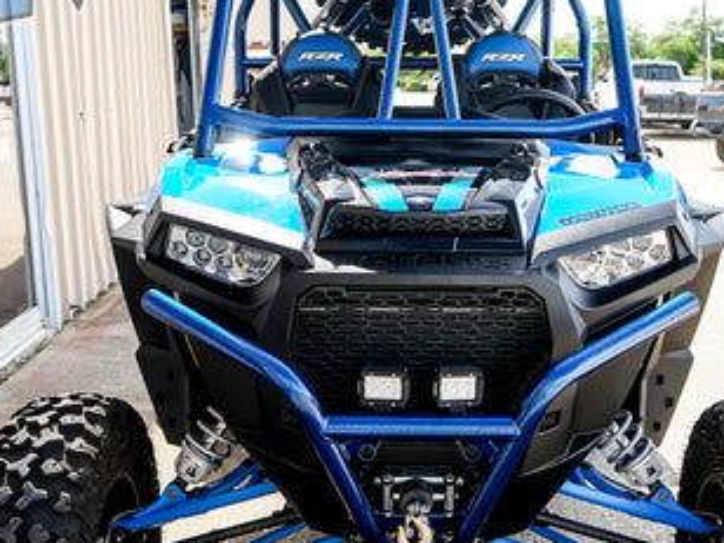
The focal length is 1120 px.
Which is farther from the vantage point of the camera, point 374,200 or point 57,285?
point 57,285

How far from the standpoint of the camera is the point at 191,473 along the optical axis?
2.84 meters

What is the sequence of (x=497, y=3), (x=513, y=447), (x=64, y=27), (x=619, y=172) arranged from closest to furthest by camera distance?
(x=513, y=447) → (x=619, y=172) → (x=497, y=3) → (x=64, y=27)

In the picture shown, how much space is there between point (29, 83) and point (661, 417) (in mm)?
4906

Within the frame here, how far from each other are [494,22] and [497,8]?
0.35ft

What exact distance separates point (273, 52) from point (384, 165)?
124 inches

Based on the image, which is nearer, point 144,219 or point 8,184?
point 144,219

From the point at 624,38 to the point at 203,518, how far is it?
7.41 feet

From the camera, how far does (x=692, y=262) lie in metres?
2.58

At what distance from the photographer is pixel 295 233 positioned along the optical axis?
2476 mm

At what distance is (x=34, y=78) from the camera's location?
22.1 feet

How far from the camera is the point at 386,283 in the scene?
2387 mm

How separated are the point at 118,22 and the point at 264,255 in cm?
709

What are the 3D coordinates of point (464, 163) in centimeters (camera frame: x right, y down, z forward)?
(28, -29, 307)

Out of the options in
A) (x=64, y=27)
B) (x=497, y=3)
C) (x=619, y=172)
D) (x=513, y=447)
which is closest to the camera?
(x=513, y=447)

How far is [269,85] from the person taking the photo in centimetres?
397

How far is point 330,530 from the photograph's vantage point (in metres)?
2.65

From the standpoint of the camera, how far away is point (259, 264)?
2510mm

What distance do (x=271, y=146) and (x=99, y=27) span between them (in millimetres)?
5699

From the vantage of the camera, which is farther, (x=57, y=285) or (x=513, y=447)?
(x=57, y=285)

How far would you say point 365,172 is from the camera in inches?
114

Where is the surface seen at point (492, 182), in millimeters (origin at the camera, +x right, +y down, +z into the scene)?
(310, -212, 2664)

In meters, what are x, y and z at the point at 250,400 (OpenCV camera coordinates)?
(-0.25, 0.29, 2.51)
